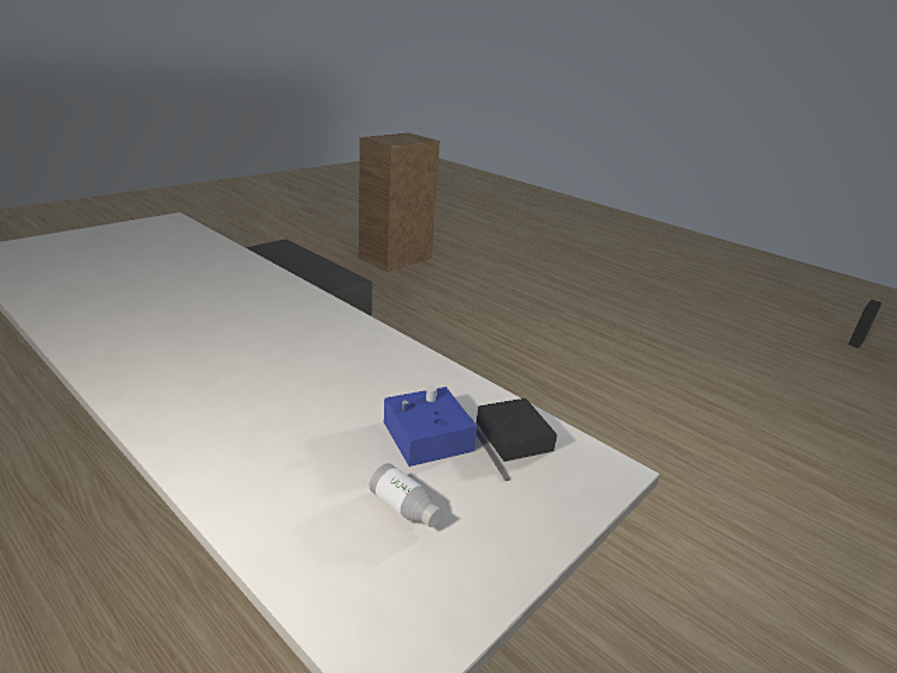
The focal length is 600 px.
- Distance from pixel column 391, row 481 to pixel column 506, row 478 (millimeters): 203
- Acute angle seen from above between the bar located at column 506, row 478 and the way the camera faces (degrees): 22
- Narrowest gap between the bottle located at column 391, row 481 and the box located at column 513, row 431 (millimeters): 174
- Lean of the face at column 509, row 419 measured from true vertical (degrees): 90
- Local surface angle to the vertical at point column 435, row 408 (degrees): 88
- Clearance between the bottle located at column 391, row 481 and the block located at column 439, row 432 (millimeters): 47
